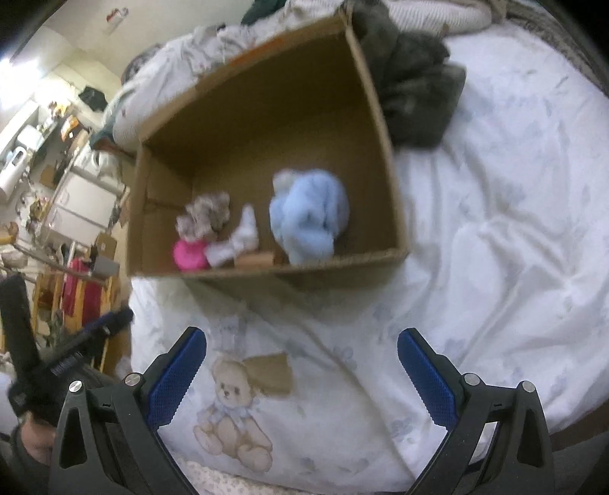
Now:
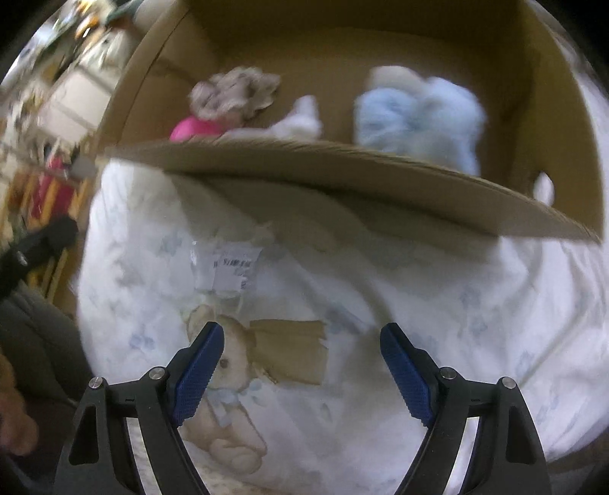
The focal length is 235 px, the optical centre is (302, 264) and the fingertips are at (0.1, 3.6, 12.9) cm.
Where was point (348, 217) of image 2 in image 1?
[285, 285]
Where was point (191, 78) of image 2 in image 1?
[174, 206]
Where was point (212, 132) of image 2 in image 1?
[197, 252]
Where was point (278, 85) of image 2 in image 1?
[229, 200]
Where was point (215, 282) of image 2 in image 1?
[222, 342]
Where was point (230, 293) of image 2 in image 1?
[230, 346]
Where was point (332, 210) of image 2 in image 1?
[275, 284]
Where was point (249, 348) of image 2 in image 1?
[248, 378]
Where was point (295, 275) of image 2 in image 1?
[264, 327]
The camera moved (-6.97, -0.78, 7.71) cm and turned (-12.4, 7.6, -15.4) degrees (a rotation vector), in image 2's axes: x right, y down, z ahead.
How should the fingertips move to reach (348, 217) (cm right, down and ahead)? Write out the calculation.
Same point in image 1: (285, 285)
Lens distortion: small
Without the rotation = (285, 285) rotated by (12.4, -7.6, 15.4) degrees = (255, 225)
Disparity in x = 255 − 348 = -93 px
Pixels from centre = 255 − 302 = -47 px
Depth = (focal length × move right − pixels from centre × move ahead) ÷ disparity = (235 × (-6.97) − (-47) × 7.71) ÷ (-93) = (-1637.95 − (-362.37)) ÷ (-93) = -1275.58 ÷ (-93) = 13.7 cm
Right of the camera = (x − centre x) × depth ÷ focal length = (348 − 302) × 13.7 ÷ 235 = 2.7 cm
Down from the camera = (y − centre y) × depth ÷ focal length = (217 − 264) × 13.7 ÷ 235 = -2.7 cm
Offset = (right, down, depth) − fingertips = (2.7, -2.7, 13.7) − (0.1, 3.6, 12.9) = (2.6, -6.3, 0.8) cm
Between the fingers? no
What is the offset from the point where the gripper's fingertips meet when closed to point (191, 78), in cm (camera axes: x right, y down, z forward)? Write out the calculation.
Same point in image 1: (174, 206)
Lens distortion: too large to triangulate
Estimated depth ≈ 15.4 cm
Right of the camera ≈ -10.8 cm
Down from the camera ≈ -17.9 cm
Offset = (right, down, depth) − fingertips = (-10.8, -17.9, 15.4) − (0.1, 3.6, 12.9) = (-10.9, -21.5, 2.5) cm
Between the fingers? no
